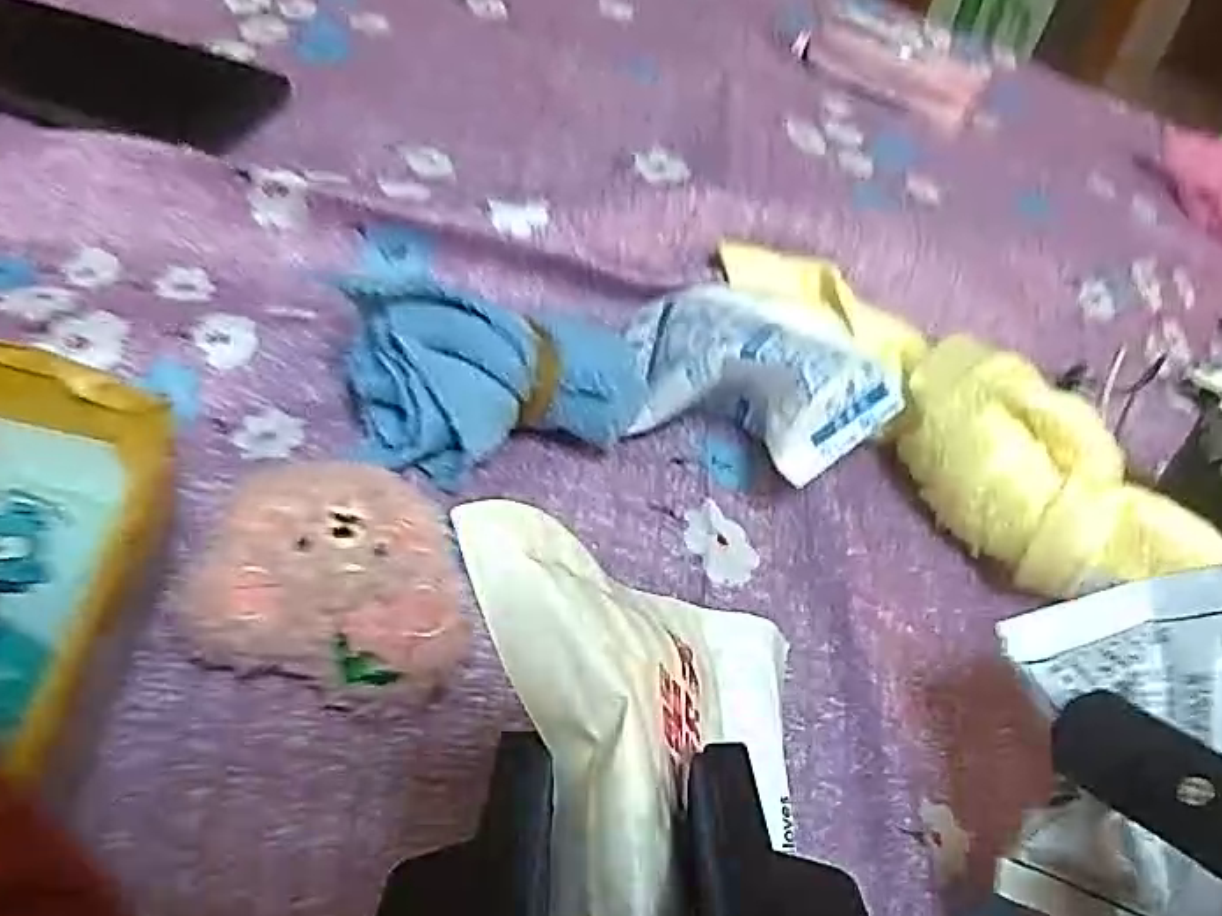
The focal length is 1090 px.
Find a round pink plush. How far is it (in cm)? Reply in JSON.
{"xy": [322, 582], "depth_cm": 20.0}
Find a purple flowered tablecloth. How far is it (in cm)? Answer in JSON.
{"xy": [560, 72], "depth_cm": 44.4}
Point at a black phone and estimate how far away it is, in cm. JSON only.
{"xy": [85, 72], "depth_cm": 33.4}
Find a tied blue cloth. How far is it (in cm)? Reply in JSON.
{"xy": [454, 371], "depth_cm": 25.0}
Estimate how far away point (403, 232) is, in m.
0.306
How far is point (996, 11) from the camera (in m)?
1.246
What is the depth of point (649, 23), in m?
0.515
